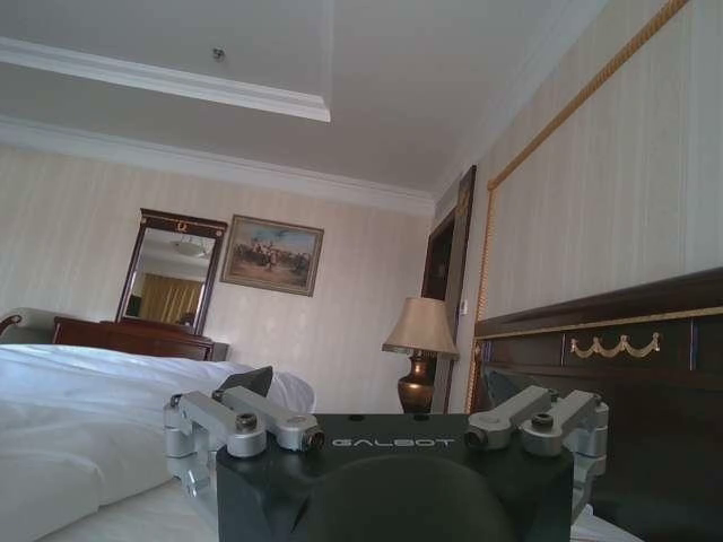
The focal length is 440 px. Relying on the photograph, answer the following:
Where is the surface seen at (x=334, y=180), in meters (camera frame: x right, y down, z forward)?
(-0.183, -0.811, 3.857)

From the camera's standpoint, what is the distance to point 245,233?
3722 millimetres

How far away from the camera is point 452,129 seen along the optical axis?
9.303 feet

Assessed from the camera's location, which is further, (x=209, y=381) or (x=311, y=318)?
(x=311, y=318)

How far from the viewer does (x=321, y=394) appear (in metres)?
3.545

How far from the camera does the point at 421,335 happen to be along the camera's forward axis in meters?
2.323

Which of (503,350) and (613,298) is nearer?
(613,298)

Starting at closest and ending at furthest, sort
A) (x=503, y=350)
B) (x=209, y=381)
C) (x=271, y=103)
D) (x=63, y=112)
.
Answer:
(x=209, y=381), (x=503, y=350), (x=271, y=103), (x=63, y=112)

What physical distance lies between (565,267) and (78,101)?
11.366 ft

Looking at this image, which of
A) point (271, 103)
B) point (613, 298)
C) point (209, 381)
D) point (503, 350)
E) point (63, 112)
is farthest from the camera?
point (63, 112)

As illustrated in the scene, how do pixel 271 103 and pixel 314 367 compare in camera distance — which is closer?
pixel 271 103

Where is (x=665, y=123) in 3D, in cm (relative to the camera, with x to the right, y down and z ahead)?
(76.1, -36.7, 107.5)

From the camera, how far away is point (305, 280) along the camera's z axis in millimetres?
3692

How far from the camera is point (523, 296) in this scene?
1.719m

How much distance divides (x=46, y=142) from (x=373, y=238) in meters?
2.901

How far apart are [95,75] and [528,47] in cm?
264.3

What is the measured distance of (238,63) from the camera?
2688 mm

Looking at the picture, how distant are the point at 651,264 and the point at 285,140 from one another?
2786mm

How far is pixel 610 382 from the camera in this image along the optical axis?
1045mm

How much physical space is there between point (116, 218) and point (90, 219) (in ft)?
0.688

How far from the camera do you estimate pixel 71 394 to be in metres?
0.847

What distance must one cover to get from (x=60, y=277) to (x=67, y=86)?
1478 mm

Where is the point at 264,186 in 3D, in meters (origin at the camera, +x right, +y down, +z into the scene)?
(-0.786, -0.745, 3.817)
